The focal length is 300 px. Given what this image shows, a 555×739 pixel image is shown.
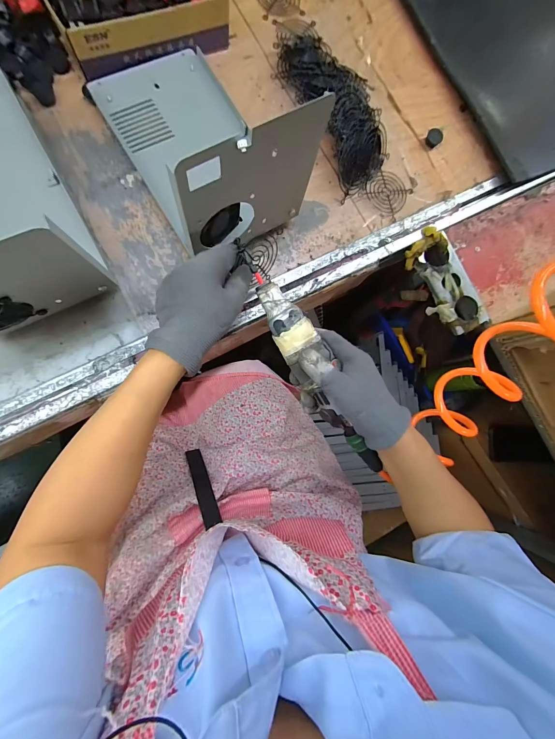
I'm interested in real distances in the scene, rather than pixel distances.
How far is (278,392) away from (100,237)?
33.7 centimetres

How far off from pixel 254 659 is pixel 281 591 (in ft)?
0.15

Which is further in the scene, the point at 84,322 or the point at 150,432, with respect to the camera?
the point at 84,322

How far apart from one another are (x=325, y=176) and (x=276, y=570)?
482mm

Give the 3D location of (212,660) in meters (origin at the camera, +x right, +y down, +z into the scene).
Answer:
(-0.038, 0.173, 0.179)

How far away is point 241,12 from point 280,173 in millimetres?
351

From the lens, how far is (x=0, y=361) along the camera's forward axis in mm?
349

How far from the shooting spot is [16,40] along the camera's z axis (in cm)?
37.4

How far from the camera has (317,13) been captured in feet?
1.52

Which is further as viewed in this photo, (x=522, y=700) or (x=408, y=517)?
(x=408, y=517)

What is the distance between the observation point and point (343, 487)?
20.08 inches

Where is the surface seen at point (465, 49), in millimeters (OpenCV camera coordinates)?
(289, -493, 467)

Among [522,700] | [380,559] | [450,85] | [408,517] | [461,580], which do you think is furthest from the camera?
[450,85]

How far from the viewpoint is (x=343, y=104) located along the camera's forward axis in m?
0.41

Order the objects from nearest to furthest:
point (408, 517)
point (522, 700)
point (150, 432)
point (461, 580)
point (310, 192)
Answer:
point (522, 700) < point (461, 580) < point (150, 432) < point (408, 517) < point (310, 192)

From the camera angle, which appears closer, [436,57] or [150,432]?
[150,432]

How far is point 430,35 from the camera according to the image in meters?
0.47

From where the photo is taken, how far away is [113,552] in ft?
1.34

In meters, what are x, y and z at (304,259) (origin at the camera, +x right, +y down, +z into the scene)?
(0.038, -0.152, 0.420)

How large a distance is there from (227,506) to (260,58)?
2.122 ft

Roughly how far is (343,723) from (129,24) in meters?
0.66

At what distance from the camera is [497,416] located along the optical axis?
62.8 cm

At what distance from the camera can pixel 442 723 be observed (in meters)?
0.14
